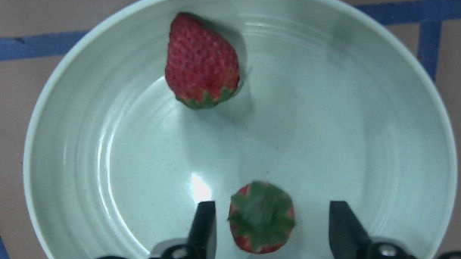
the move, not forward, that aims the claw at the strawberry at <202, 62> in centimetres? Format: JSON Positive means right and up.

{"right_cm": -2.9, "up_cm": 6.9}

